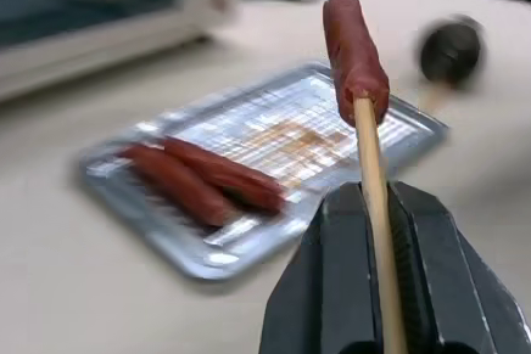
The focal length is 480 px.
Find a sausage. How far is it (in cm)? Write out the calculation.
Location: (353, 57)
Opposite edges: (330, 63), (378, 53)
Size in pixels = sqrt((378 - 330)**2 + (63 - 53)**2) = 49 px
True size ~ 1.5 cm
Depth = focal length * true size / size in pixels = 480 * 1.5 / 49 = 14.7 cm
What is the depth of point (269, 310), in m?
0.066
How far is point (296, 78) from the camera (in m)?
0.425
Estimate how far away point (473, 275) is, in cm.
6.8
